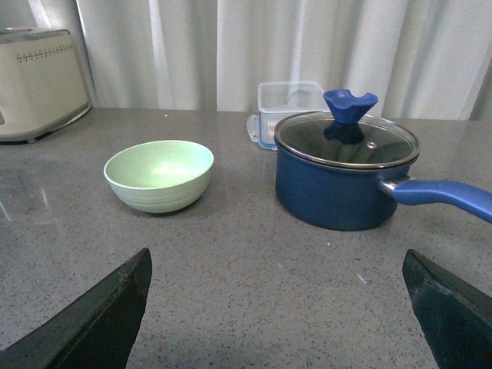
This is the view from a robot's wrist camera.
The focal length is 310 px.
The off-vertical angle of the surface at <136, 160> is 17°.
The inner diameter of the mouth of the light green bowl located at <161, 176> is 118 millimeters.
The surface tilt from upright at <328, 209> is 5°.
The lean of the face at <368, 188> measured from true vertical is 5°.
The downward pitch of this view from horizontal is 30°.
